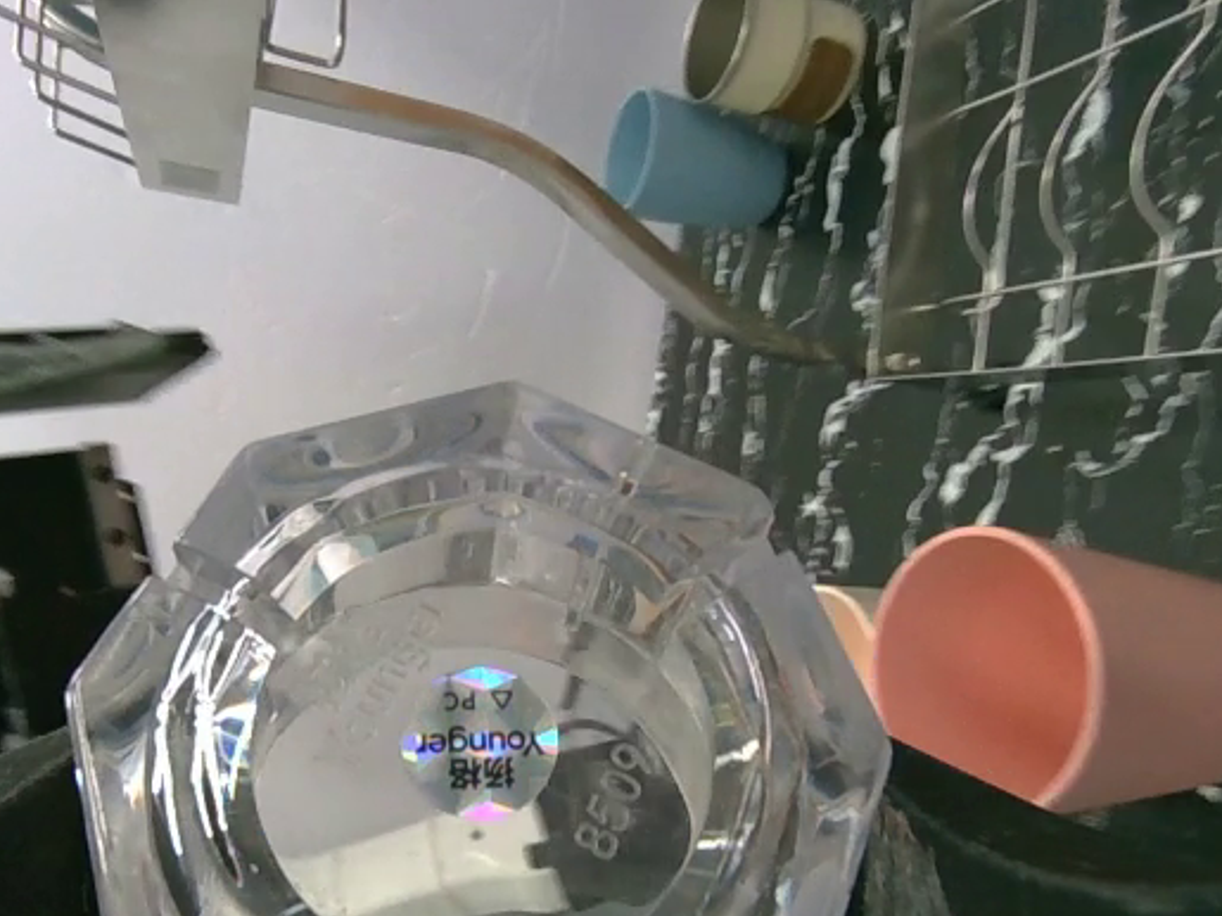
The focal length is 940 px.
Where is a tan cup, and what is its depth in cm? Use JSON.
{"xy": [781, 55], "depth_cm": 52.0}
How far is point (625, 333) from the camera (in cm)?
79.6
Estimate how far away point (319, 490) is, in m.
0.09
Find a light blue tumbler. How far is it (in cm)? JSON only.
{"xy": [686, 162], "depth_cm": 56.8}
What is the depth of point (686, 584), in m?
0.09
